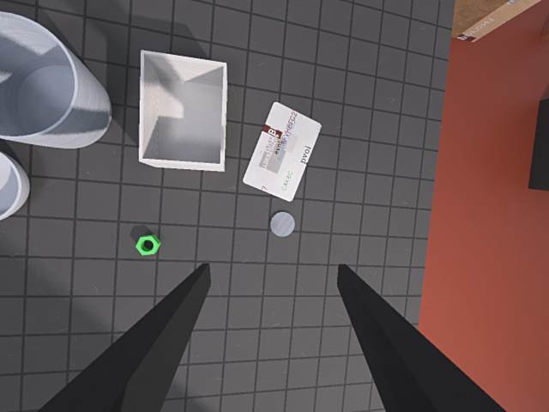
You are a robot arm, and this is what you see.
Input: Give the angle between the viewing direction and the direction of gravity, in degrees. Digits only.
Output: 11
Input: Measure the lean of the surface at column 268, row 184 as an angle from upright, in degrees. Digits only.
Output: 90
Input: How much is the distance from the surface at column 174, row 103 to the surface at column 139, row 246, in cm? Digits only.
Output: 13.2
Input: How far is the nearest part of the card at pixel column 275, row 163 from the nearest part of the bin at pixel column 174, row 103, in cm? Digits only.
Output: 2.0
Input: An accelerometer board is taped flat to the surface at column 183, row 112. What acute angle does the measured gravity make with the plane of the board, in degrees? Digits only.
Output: 90
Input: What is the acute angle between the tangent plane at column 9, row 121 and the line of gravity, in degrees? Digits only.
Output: 5
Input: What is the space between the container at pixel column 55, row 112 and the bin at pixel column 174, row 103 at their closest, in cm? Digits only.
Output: 3.3
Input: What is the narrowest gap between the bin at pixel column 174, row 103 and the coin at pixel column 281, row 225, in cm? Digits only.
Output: 6.6
